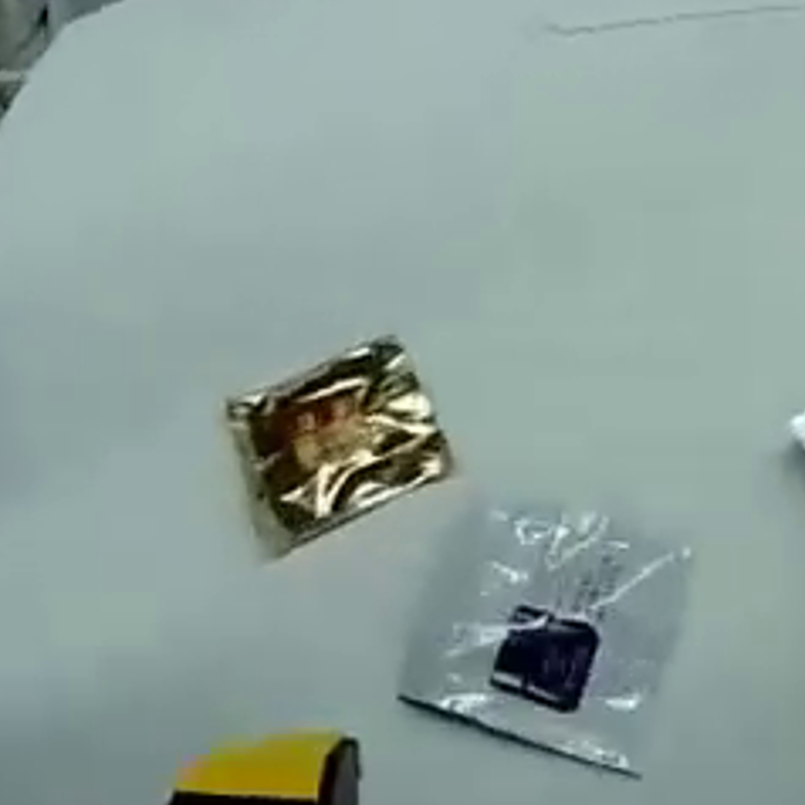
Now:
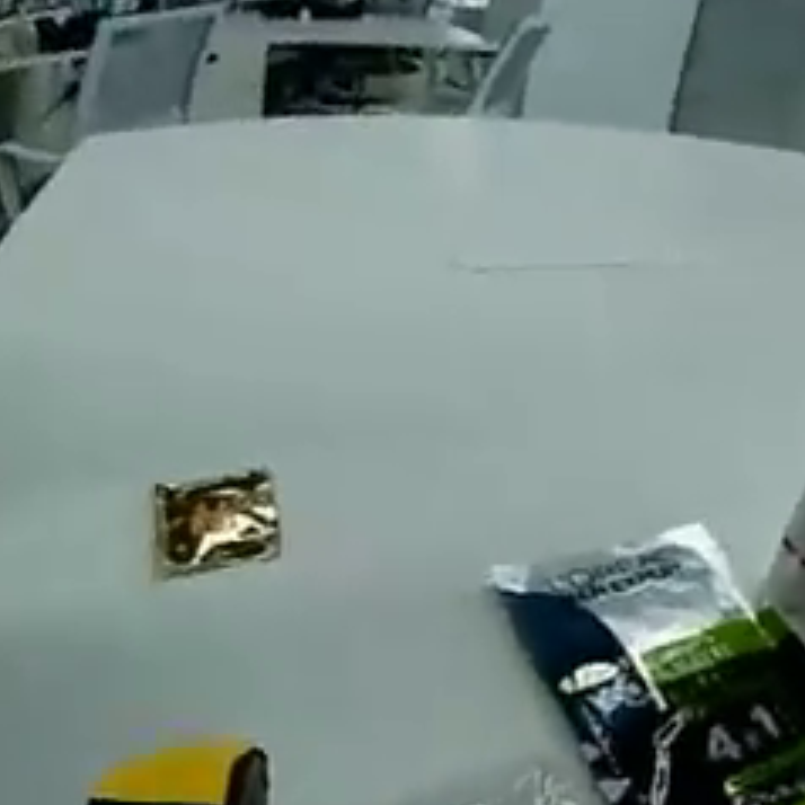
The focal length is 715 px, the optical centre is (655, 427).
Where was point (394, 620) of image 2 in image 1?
[670, 533]
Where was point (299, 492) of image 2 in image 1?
[455, 356]
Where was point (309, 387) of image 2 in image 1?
[421, 204]
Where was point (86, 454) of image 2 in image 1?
[122, 384]
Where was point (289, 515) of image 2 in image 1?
[450, 397]
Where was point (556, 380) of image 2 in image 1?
[751, 144]
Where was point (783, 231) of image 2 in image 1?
out of view
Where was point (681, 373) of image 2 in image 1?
out of view
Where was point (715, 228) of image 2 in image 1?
out of view
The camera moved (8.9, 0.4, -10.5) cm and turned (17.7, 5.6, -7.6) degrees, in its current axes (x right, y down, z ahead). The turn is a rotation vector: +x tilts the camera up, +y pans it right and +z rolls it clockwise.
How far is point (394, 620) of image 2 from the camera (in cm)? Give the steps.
In image 1: (670, 533)
Lens distortion: too large to triangulate
Depth ≈ 28.0 cm
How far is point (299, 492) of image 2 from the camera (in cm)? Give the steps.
In image 1: (455, 356)
Lens distortion: too large to triangulate
Depth ≈ 32.6 cm
